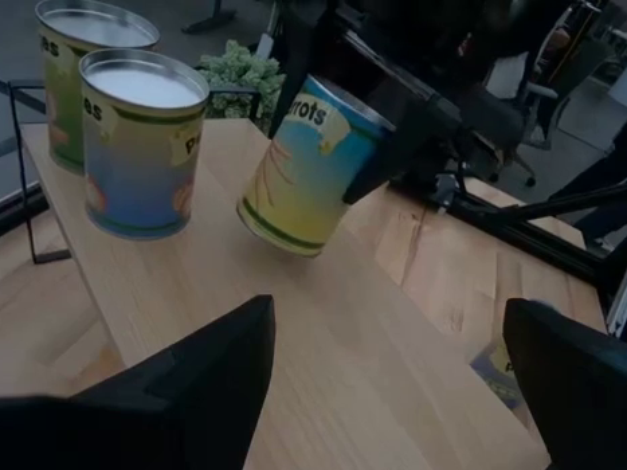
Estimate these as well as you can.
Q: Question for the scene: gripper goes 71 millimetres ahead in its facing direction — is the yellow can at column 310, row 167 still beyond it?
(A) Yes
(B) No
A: A
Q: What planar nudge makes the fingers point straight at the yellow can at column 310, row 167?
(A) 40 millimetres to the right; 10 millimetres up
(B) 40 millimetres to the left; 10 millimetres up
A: B
